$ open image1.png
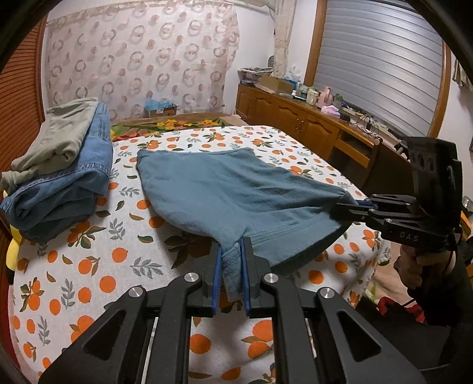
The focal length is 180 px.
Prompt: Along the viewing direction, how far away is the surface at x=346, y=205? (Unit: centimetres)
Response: 15.0 cm.

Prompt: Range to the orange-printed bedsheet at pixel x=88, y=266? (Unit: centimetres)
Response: 14.9 cm.

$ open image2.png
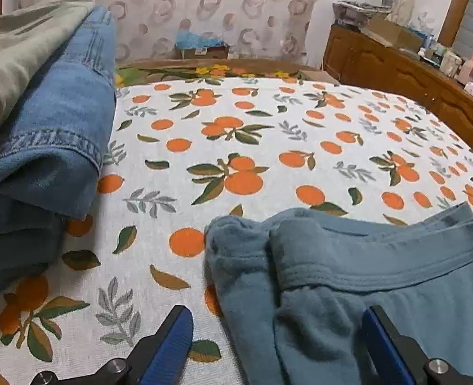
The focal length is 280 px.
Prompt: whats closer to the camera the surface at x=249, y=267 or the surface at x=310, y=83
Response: The surface at x=249, y=267.

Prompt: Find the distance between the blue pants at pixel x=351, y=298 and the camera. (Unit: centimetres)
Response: 10.8 cm.

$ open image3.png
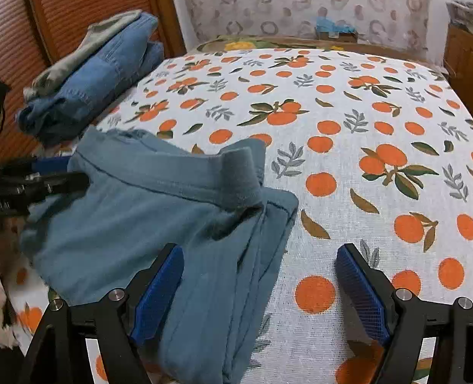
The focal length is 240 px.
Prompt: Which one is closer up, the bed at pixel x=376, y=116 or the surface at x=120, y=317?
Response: The surface at x=120, y=317.

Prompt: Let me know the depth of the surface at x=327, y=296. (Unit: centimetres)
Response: 11.2 cm.

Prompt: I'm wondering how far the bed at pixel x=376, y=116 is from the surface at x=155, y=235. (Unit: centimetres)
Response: 21.2 cm.

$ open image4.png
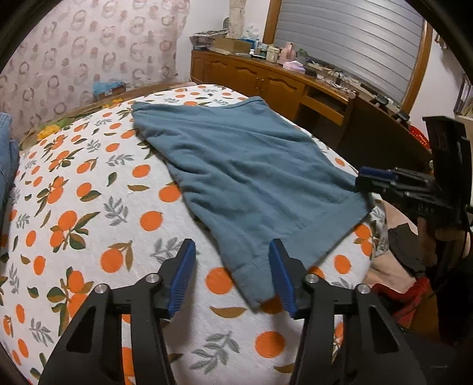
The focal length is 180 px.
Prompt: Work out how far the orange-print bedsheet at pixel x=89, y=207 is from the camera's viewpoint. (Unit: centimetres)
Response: 13.8 cm.

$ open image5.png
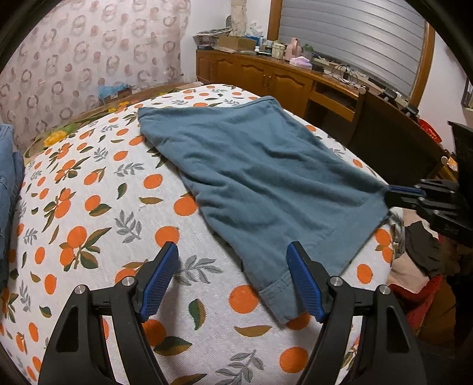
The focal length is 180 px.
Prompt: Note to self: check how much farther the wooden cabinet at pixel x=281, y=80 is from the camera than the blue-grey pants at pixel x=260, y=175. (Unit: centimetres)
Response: 92.7 cm.

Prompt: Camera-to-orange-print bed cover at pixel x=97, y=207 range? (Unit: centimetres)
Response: 14.5 cm.

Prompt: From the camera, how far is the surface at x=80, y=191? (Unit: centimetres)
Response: 15.5 cm.

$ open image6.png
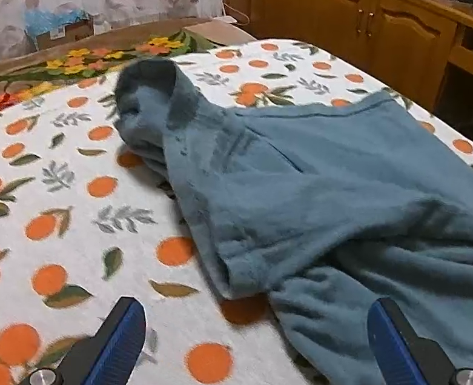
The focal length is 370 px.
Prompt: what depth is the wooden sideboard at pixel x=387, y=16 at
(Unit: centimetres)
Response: 119.5 cm.

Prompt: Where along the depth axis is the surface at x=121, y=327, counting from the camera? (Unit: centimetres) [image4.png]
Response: 5.6 cm.

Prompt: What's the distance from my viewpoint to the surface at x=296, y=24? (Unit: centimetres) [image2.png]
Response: 174.0 cm.

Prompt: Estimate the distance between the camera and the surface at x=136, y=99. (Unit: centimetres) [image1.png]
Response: 156.5 cm.

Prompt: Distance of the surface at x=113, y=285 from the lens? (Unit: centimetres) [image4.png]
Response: 10.2 cm.

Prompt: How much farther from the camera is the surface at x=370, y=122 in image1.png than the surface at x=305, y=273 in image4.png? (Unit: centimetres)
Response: 102.4 cm.

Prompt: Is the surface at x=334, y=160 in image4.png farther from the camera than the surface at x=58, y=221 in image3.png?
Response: Yes.

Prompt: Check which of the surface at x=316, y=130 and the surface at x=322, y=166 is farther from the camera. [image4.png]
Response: The surface at x=316, y=130.

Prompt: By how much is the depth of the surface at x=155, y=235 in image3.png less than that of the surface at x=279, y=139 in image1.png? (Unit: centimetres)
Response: 34.1 cm.

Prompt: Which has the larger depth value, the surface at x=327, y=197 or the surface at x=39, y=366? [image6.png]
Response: The surface at x=327, y=197.

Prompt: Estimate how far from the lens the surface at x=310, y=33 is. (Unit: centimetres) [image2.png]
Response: 184.6 cm.

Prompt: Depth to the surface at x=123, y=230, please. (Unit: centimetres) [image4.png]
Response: 13.2 cm.

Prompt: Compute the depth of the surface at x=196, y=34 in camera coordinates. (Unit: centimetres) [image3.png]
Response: 196.3 cm.

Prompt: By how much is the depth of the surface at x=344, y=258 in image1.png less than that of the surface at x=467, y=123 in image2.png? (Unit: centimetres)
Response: 74.3 cm.

